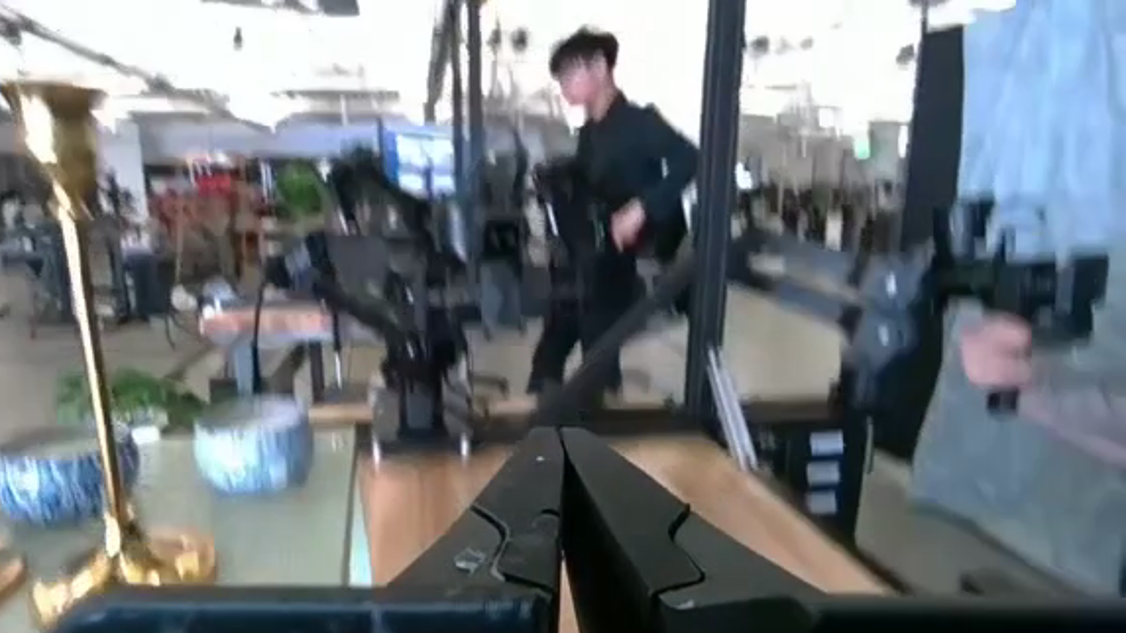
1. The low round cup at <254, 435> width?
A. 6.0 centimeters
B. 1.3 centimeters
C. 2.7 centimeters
A. 6.0 centimeters
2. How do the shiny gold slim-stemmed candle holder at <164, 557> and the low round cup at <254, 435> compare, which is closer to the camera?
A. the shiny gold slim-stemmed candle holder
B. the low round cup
A. the shiny gold slim-stemmed candle holder
